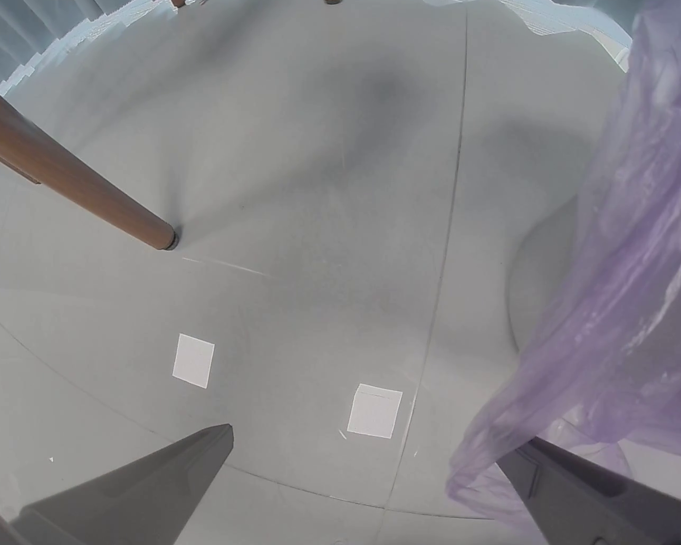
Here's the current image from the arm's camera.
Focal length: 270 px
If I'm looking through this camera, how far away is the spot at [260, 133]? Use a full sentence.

Seen from the camera, the spot at [260, 133] lies at a depth of 277 millimetres.

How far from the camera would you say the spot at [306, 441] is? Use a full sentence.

In this image, the depth of the spot at [306, 441] is roughly 216 millimetres.

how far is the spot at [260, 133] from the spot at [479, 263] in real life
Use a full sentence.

The direct distance between the spot at [479, 263] and the spot at [260, 133] works out to 260 millimetres.

